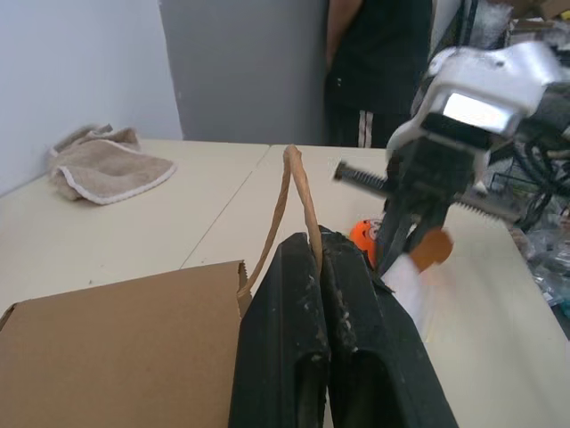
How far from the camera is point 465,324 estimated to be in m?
0.355

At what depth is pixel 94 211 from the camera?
59.3 centimetres

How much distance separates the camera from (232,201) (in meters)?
0.591

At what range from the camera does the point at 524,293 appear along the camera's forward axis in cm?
38.5

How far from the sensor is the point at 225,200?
1.957 feet

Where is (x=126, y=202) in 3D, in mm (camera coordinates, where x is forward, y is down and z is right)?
(613, -21, -272)

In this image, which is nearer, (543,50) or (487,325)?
(543,50)

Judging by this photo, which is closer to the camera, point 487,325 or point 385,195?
point 385,195

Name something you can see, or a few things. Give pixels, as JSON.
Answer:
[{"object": "person", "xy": [384, 61]}]

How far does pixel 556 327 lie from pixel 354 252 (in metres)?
0.380

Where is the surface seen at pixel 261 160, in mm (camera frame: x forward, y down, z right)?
(735, -113, -48)

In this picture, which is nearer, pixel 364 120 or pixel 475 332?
pixel 475 332

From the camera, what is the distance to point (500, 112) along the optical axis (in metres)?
0.178

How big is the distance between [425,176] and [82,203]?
597 millimetres

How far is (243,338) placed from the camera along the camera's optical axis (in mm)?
63

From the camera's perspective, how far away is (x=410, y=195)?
0.729 feet

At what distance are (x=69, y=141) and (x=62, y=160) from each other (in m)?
0.118
